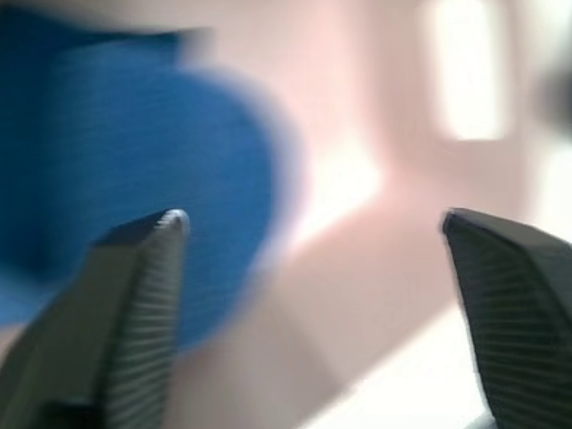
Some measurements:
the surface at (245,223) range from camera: 0.21 meters.
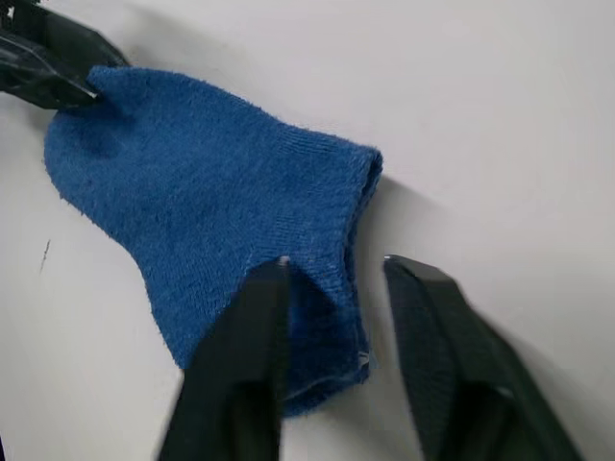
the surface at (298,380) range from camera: 0.10 meters.
